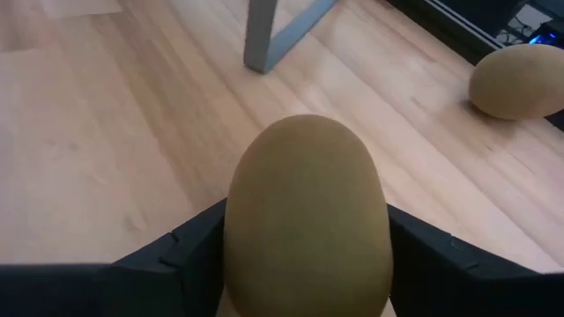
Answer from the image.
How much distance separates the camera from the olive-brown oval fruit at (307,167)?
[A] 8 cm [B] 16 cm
A
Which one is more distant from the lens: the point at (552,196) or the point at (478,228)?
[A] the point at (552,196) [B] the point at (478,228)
A
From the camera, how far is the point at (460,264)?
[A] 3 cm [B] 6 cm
B
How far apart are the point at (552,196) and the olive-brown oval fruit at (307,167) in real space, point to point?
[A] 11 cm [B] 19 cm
B
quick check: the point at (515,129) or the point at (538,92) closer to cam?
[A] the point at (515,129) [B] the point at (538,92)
B
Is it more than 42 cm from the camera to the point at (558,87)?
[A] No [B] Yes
A
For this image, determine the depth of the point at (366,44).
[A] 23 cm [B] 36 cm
A
